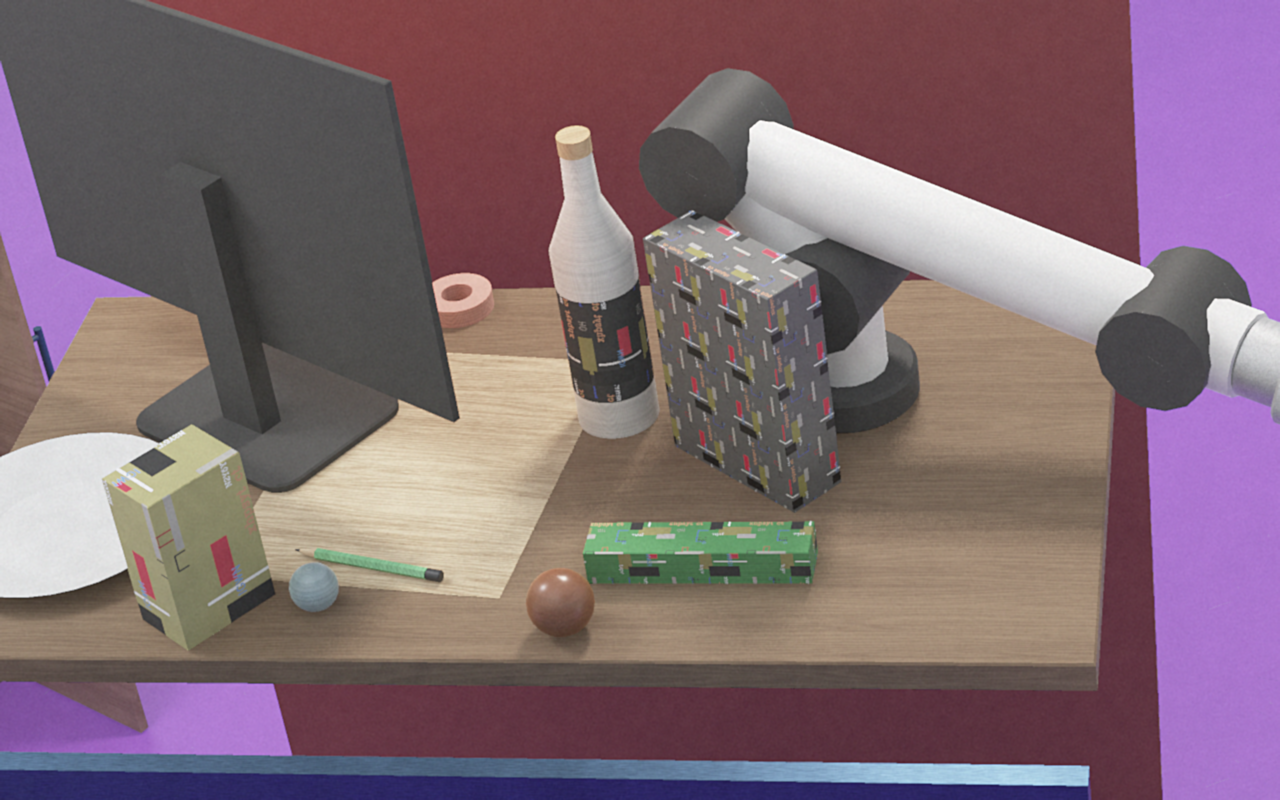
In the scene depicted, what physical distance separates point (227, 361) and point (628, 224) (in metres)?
0.548

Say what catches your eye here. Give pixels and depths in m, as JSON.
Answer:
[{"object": "pencil", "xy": [374, 564], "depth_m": 2.604}, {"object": "ball", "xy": [313, 587], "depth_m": 2.547}]

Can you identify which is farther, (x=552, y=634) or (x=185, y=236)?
(x=185, y=236)

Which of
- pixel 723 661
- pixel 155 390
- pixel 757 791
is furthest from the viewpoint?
pixel 155 390

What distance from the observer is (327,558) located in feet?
8.606

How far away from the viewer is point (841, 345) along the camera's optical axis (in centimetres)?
263.2

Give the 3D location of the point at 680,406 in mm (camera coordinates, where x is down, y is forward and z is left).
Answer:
(6, 2663, -36)

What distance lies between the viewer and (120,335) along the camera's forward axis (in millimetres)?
2987

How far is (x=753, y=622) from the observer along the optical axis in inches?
97.81

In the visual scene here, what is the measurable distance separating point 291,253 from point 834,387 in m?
0.503

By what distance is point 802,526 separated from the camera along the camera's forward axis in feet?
8.290

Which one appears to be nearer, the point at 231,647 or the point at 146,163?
the point at 231,647

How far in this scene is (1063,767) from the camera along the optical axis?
211.7 cm

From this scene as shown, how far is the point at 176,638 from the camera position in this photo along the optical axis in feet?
8.391

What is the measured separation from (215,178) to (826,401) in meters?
0.582

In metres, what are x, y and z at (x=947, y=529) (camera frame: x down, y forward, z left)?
(0.112, 2.553, -0.265)

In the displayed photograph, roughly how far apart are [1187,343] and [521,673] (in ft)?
2.037

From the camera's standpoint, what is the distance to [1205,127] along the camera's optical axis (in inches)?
188.62
